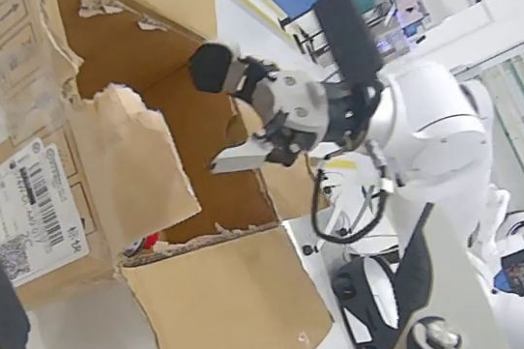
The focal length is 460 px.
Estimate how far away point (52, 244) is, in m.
0.295
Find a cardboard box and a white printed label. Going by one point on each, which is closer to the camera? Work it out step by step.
Cardboard box: pixel (106, 50), depth: about 48.8 cm
White printed label: pixel (25, 203), depth: about 30.7 cm
Depths: 30.7 < 48.8
Answer: white printed label
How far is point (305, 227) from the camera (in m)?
2.919
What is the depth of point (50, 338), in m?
0.406
